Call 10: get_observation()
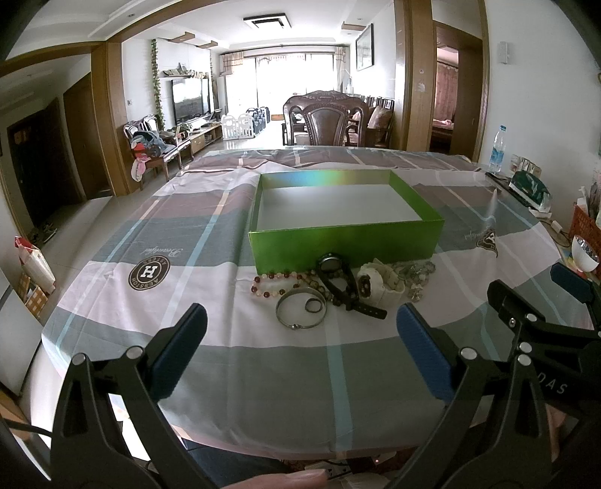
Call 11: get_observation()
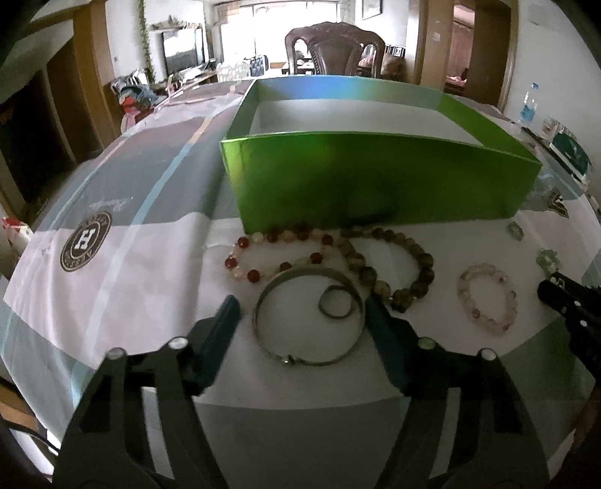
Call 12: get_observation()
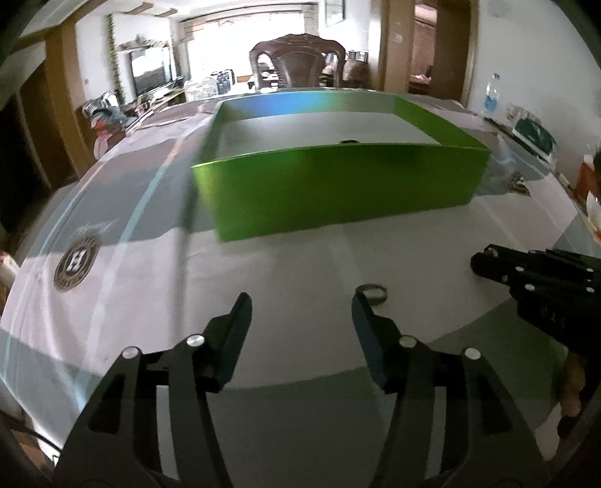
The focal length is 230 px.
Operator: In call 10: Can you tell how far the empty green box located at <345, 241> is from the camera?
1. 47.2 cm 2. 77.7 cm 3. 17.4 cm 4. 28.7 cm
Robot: 4. 28.7 cm
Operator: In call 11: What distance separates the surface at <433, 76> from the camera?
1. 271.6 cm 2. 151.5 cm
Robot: 2. 151.5 cm
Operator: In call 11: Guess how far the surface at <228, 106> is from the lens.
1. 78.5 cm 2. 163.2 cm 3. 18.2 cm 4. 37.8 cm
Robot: 4. 37.8 cm
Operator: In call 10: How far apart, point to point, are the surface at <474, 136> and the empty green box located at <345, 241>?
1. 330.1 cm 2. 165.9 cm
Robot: 1. 330.1 cm
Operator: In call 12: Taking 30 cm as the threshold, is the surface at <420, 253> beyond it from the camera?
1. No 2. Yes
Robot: 1. No
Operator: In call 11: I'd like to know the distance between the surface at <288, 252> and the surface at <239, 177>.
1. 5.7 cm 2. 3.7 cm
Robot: 1. 5.7 cm
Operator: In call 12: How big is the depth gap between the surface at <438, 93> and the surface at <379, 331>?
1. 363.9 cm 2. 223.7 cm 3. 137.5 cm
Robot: 2. 223.7 cm
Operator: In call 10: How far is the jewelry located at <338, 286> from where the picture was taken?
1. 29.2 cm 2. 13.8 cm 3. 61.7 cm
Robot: 1. 29.2 cm
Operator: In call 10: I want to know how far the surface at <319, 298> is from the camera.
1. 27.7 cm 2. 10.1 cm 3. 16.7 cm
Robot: 1. 27.7 cm
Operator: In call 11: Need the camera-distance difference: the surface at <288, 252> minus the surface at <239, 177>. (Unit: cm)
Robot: 2.7 cm
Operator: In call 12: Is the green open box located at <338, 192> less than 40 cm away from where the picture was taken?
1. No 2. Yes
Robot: 2. Yes
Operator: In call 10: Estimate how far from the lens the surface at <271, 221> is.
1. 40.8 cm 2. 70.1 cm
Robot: 1. 40.8 cm
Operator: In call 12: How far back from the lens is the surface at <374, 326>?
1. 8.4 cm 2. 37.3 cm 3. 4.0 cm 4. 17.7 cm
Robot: 1. 8.4 cm
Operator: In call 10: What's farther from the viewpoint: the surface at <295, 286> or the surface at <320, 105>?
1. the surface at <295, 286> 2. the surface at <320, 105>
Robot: 2. the surface at <320, 105>
